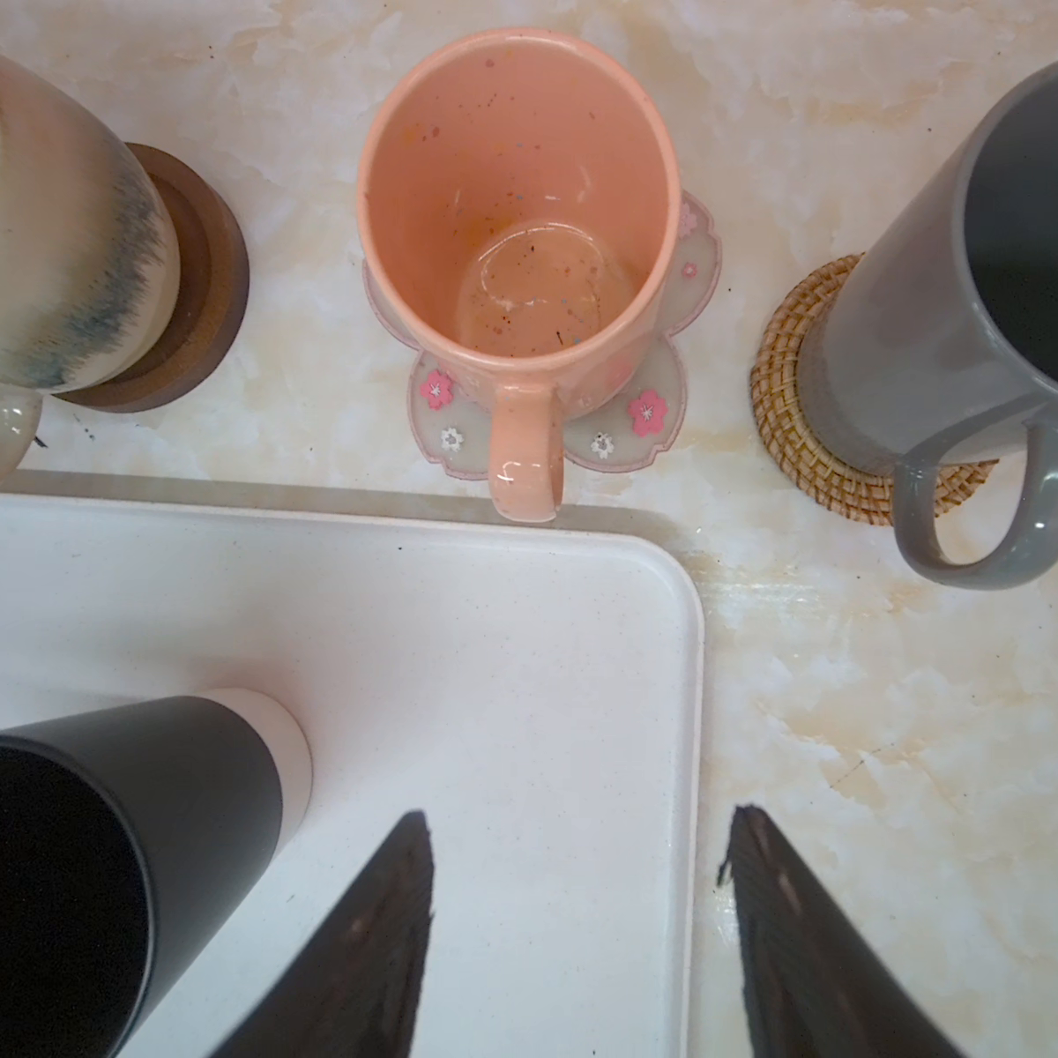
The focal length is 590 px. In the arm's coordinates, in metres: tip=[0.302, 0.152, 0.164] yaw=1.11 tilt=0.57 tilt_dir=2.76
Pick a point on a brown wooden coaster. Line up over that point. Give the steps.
Brown wooden coaster: at (192, 346)
Where the gripper would land: (589, 677)
Error right in the image: about -0.166 m
Error up in the image: about 0.128 m
Image right, in the arm's axes = (cos(yaw), sin(yaw)) = (cos(1.11), sin(1.11)) = (0.445, 0.896)
Image up, in the arm's axes = (-sin(yaw), cos(yaw)) = (-0.896, 0.445)
Move = error right * image right + error up * image up = -0.166 * (0.445, 0.896) + 0.128 * (-0.896, 0.445) = (-0.189, -0.092) m
Target = tip + move = (0.302, 0.152) + (-0.189, -0.092) = (0.113, 0.060) m
Distance to move = sqrt((-0.189)^2 + (-0.092)^2) = 0.210 m
Already lined up (within 0.02 m)? 0.210 >= 0.02, so no
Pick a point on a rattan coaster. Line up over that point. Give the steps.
Rattan coaster: at (856, 494)
Where the gripper would land: (589, 677)
Error right in the image: about 0.109 m
Error up in the image: about 0.070 m
Image right, in the arm's axes = (cos(yaw), sin(yaw)) = (cos(1.11), sin(1.11)) = (0.445, 0.896)
Image up, in the arm's axes = (-sin(yaw), cos(yaw)) = (-0.896, 0.445)
Move = error right * image right + error up * image up = 0.109 * (0.445, 0.896) + 0.070 * (-0.896, 0.445) = (-0.014, 0.129) m
Target = tip + move = (0.302, 0.152) + (-0.014, 0.129) = (0.288, 0.281) m
Distance to move = sqrt((-0.014)^2 + 0.129^2) = 0.130 m
Already lined up (within 0.02 m)? 0.130 >= 0.02, so no
